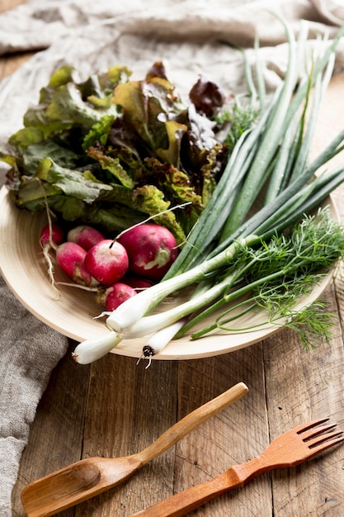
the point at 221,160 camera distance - 875 millimeters
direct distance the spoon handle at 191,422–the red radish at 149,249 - 169 millimeters
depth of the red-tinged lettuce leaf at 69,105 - 860 millimeters
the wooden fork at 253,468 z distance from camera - 691 millimeters
